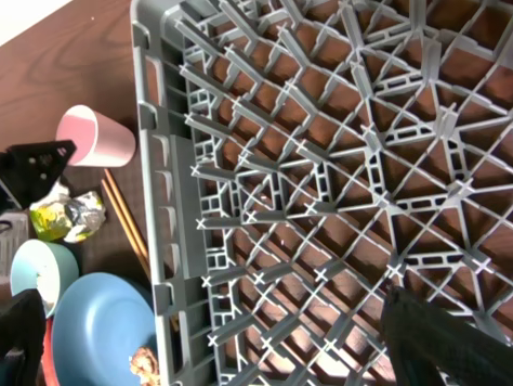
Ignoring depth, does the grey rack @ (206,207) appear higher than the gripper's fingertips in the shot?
Yes.
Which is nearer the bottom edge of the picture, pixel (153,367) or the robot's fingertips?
Pixel (153,367).
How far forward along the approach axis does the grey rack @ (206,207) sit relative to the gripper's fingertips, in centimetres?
Approx. 30.5 cm.
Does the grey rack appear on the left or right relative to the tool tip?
Left.
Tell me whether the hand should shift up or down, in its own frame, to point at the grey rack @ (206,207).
Down.
